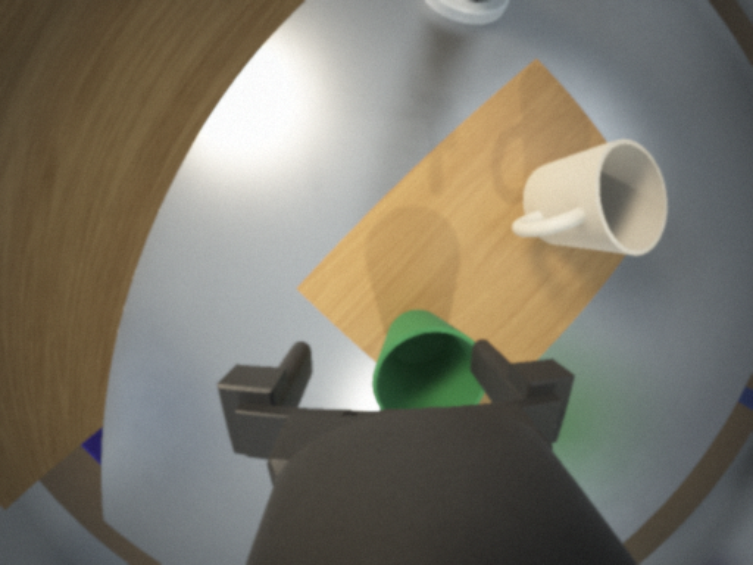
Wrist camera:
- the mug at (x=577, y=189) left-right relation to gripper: Right.
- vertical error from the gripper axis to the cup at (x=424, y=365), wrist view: 5.1 centimetres down.
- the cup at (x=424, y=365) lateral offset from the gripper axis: 3.5 centimetres to the right.
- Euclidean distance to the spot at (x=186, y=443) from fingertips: 33.1 centimetres.
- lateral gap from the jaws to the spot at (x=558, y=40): 18.6 centimetres to the right.
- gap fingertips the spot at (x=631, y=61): 43.7 centimetres.
